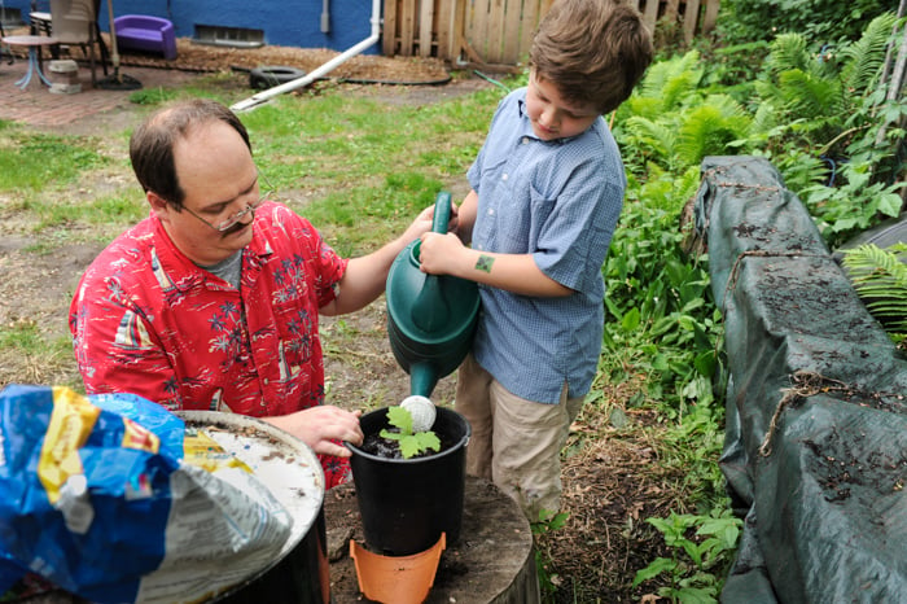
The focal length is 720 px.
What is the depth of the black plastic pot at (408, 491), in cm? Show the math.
Edges: (386, 407), (386, 555)
Actual size: about 27.4 cm
Size in pixels = 555 - 407 = 148 px
Depth = focal length * actual size / size in pixels = 720 * 27.4 / 148 = 133.3 cm
